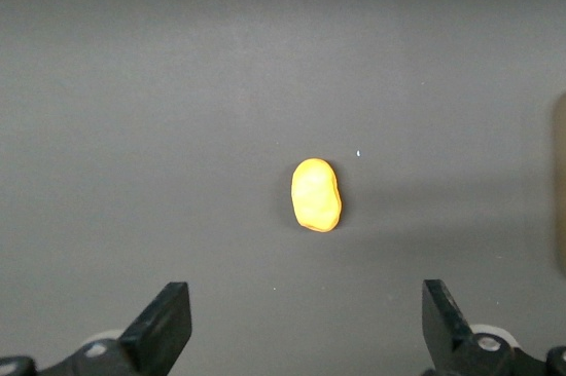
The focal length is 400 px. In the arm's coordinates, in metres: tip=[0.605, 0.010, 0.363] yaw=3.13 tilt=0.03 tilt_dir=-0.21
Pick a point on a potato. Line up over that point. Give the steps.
Potato: at (316, 195)
Going straight down, the gripper lands at: (331, 185)
Offset right in the image: about -0.018 m
Offset up in the image: about -0.012 m
Image right, in the arm's axes = (cos(yaw), sin(yaw)) = (cos(3.13), sin(3.13)) = (-1.000, 0.012)
Image up, in the arm's axes = (-sin(yaw), cos(yaw)) = (-0.012, -1.000)
Move = offset right * image right + offset up * image up = -0.018 * (-1.000, 0.012) + (-0.012) * (-0.012, -1.000) = (0.018, 0.012) m
Target = tip + move = (0.605, 0.010) + (0.018, 0.012) = (0.623, 0.022) m
Distance to move = sqrt(0.018^2 + 0.012^2) = 0.022 m
Lined up before moving (within 0.02 m)? 0.022 >= 0.02, so no
